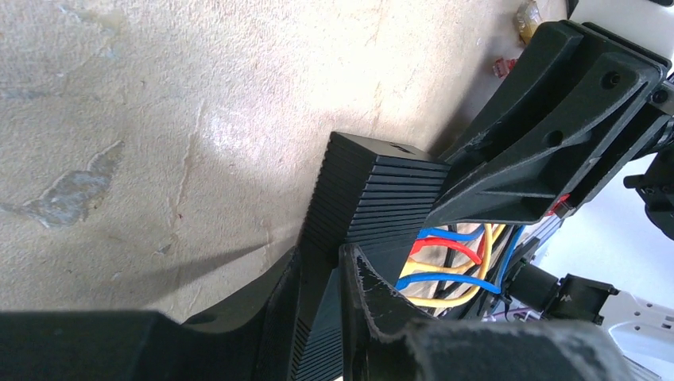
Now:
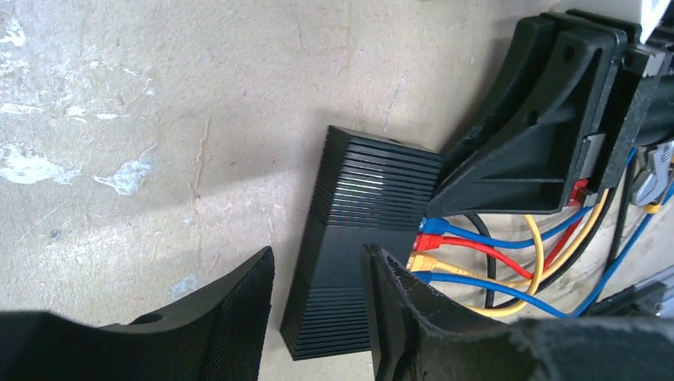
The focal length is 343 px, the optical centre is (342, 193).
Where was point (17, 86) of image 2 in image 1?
out of view
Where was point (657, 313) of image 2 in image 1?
[531, 262]
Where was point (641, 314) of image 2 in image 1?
[525, 265]
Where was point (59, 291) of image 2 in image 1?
out of view
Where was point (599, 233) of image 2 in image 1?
hidden
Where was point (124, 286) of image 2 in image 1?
hidden
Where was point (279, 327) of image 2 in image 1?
hidden
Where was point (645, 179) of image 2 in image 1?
hidden
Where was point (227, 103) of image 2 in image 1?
[231, 79]
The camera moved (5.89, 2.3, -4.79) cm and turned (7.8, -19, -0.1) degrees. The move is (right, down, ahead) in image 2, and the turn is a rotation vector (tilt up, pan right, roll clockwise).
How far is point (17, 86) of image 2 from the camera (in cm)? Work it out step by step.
Match in image 1: out of view, so can't triangulate
Depth: about 13.1 cm
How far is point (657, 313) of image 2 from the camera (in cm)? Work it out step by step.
Match in image 1: (531, 262)
Lens distortion: small
Without the rotation = (531, 262) rotated by (-7.8, 19, 0.1) degrees = (737, 344)
Shift in x = 737 - 657 = 80 px
Pixels from centre = 737 - 342 = 395 px
Depth = (focal length * move right - pixels from centre * move ahead) / shift = (343 * 5.89 - 395 * (-4.79)) / 80 = (2020.27 - (-1892.05)) / 80 = 3912.32 / 80 = 48.9 cm
